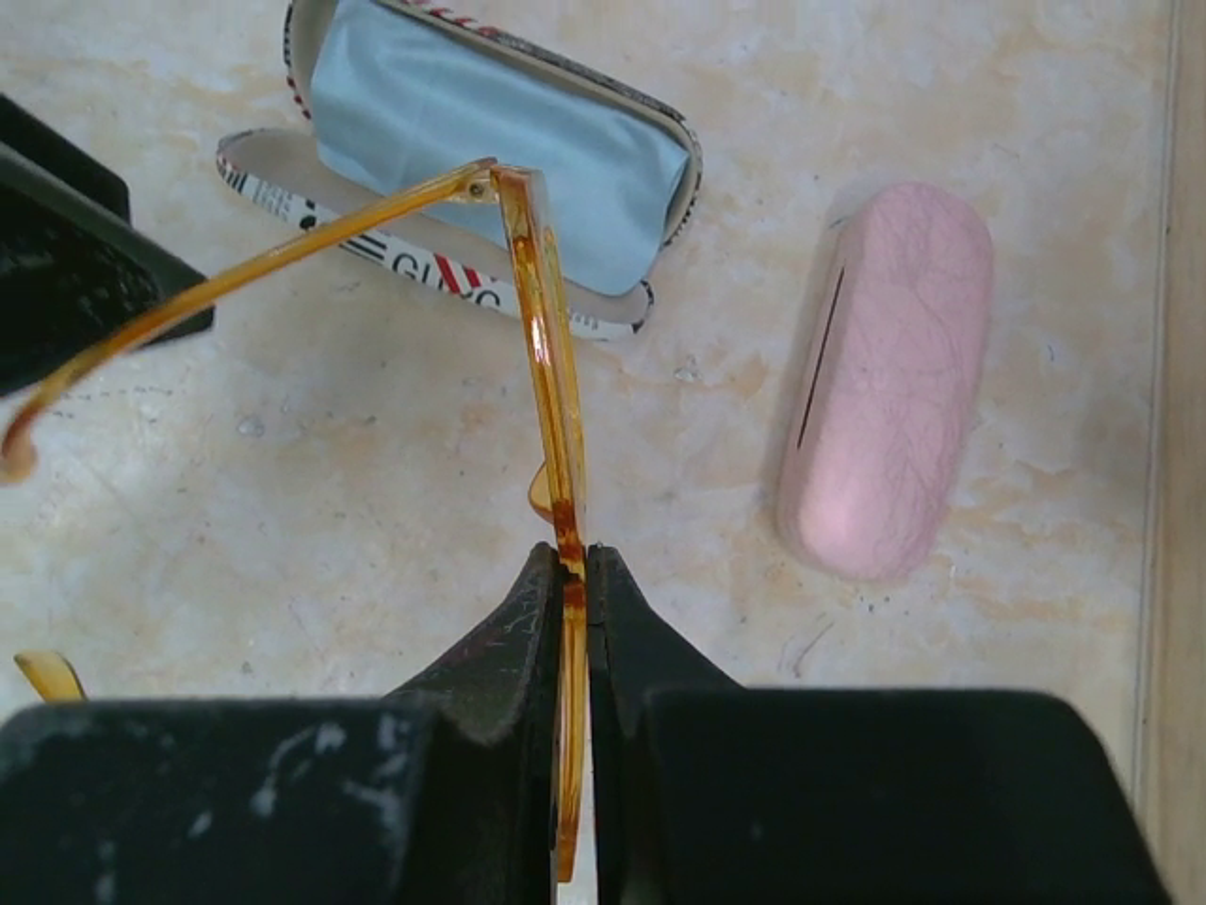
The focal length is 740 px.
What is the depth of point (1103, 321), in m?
0.33
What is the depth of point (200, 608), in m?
0.27
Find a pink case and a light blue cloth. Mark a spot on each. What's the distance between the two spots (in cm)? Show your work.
Pink case: at (880, 419), depth ~ 27.0 cm
Light blue cloth: at (411, 104), depth ~ 26.5 cm
Difference across the image ~ 20.5 cm
Depth difference = 27.0 - 26.5 = 0.5 cm
Distance = sqrt(difference across the image**2 + depth difference**2) = sqrt(20.5**2 + 0.5**2) = 20.5 cm
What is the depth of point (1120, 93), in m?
0.34
